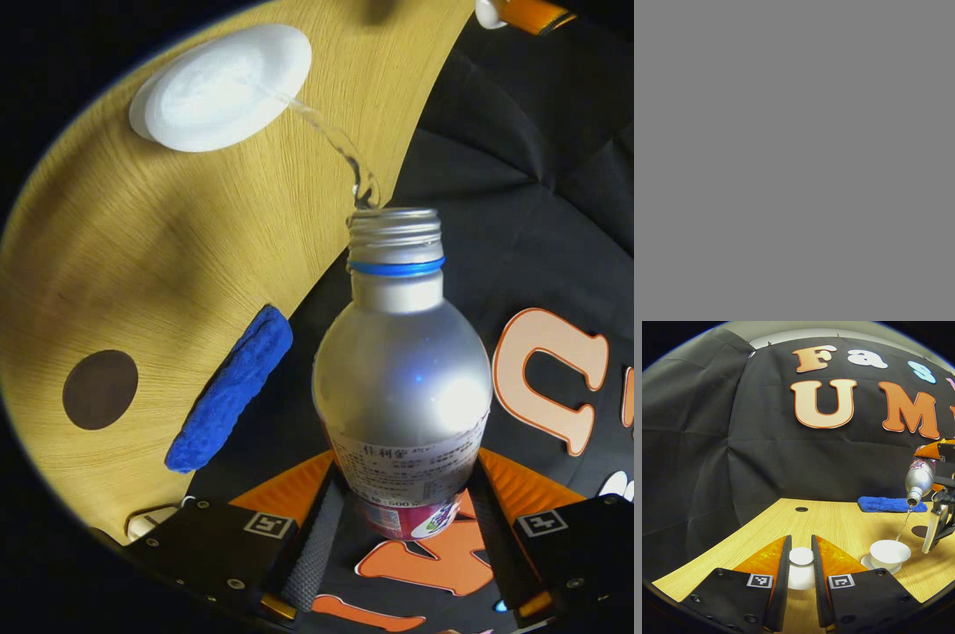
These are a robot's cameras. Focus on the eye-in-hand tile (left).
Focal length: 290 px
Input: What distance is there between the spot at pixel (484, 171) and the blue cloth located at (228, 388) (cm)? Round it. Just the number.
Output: 66
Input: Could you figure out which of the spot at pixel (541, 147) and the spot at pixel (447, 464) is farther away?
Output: spot at pixel (541, 147)
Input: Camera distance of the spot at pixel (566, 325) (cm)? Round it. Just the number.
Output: 39
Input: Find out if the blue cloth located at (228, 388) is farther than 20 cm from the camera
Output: Yep
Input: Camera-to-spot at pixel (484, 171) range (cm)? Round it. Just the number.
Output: 45
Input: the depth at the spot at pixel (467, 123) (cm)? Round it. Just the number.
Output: 41
